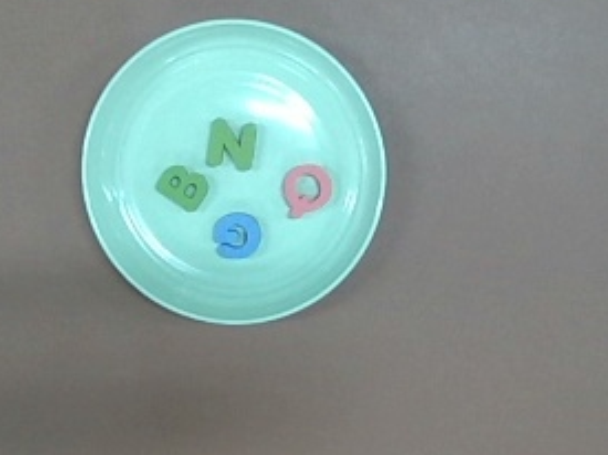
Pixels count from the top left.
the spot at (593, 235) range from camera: 59 cm
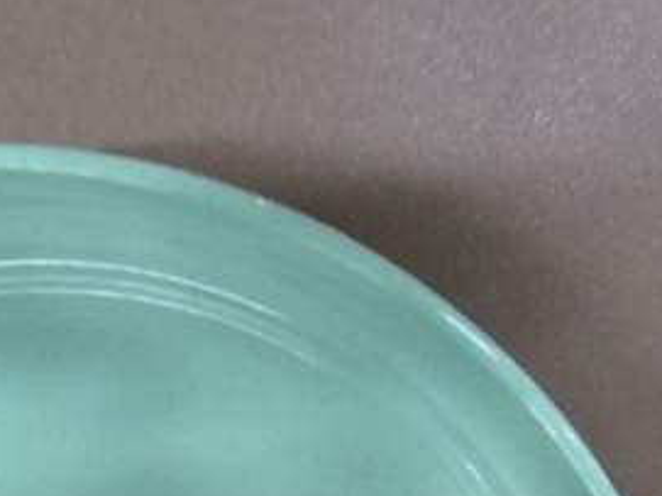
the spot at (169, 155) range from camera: 15 cm
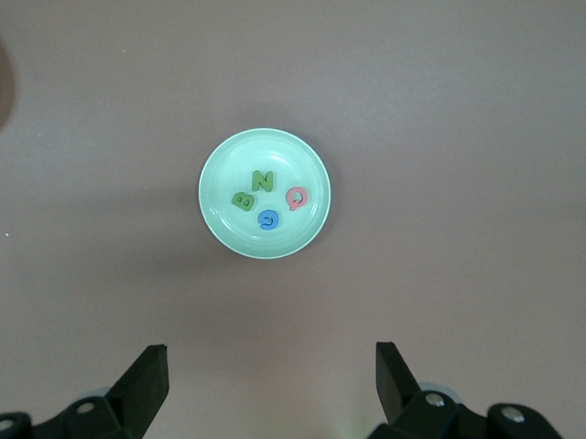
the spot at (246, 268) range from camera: 58 cm
